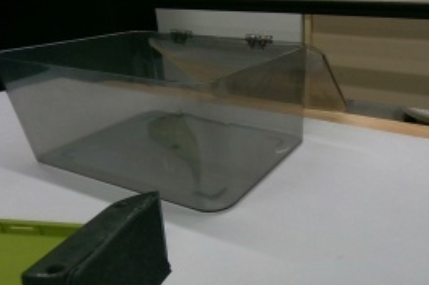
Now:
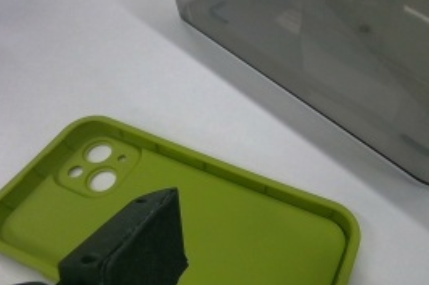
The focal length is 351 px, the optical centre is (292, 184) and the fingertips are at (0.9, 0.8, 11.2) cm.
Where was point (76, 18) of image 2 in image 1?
out of view
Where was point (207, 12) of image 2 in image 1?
[59, 155]
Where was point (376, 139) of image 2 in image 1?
[175, 197]
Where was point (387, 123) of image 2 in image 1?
[185, 187]
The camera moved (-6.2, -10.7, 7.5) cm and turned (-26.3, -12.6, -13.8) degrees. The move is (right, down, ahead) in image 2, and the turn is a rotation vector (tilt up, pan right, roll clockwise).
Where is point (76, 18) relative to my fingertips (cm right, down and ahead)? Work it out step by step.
Match in image 1: out of view, so can't triangulate
Depth ≈ 24.3 cm
Right of the camera ≈ -15.1 cm
Down from the camera ≈ -11.6 cm
From the fingertips = (right, down, depth) − fingertips = (-15.1, -11.6, 24.3) − (0.9, 0.8, 11.2) = (-16.0, -12.4, 13.1) cm
Between the fingers? no
